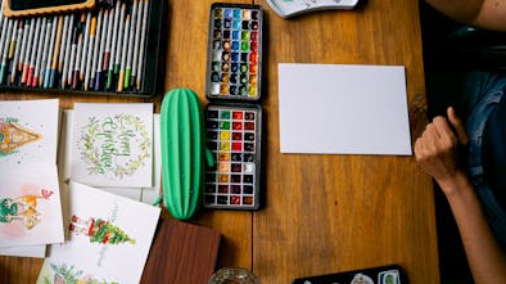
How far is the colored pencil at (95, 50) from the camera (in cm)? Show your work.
Opposite edges: (100, 14), (88, 88)
Physical size across the view ≈ 15.6 cm
Apparent size = √((100 - 88)² + (88 - 14)²) = 75 px
Focal length ≈ 440 px
Distance = focal length × physical size / apparent size = 440 × 15.6 / 75 = 91.5 cm
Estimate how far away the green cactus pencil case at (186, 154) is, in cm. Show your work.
Opposite edges: (184, 87), (189, 219)
Physical size across the view ≈ 26.0 cm
Apparent size = √((189 - 184)² + (219 - 87)²) = 132 px
Distance = focal length × physical size / apparent size = 440 × 26.0 / 132 = 86.7 cm
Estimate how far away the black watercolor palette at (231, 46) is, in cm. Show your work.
Opposite edges: (237, 3), (233, 100)
Physical size across the view ≈ 20.7 cm
Apparent size = √((237 - 233)² + (100 - 3)²) = 97 px
Distance = focal length × physical size / apparent size = 440 × 20.7 / 97 = 93.9 cm
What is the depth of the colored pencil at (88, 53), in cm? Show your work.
Opposite edges: (94, 16), (83, 89)
Physical size across the view ≈ 15.4 cm
Apparent size = √((94 - 83)² + (89 - 16)²) = 74 px
Distance = focal length × physical size / apparent size = 440 × 15.4 / 74 = 91.6 cm
